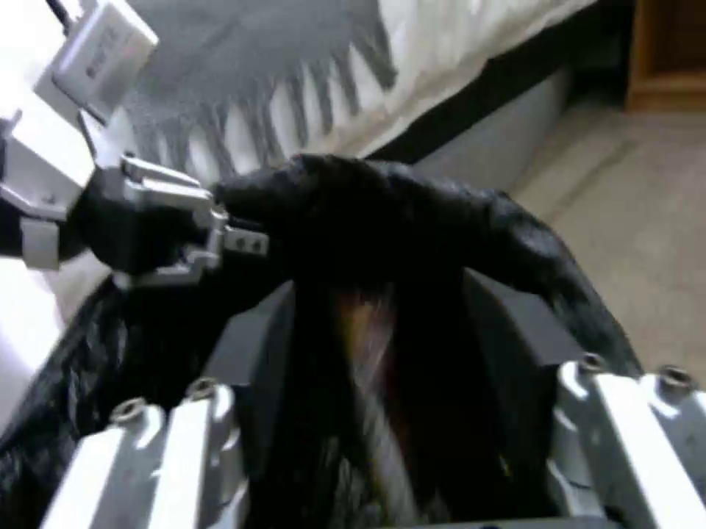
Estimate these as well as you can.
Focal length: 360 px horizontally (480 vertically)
How far is the point at (533, 269) located from the point at (97, 317)? [inches]
I get 8.6 inches.
What is the range offset of the point at (506, 179) behind the point at (97, 317)? [inches]
32.8 inches behind.
Between the point at (35, 192) and the point at (686, 298), which is nearer the lens?
The point at (35, 192) is nearer.
What is the depth value of the point at (533, 269)? [inches]
Roughly 7.1 inches.
How far do you reckon the point at (506, 179) is from the point at (35, 192)? [inches]
Approximately 40.9 inches.
How far is the point at (425, 97) from me, looking through this camera? [inches]
The depth is 29.4 inches.
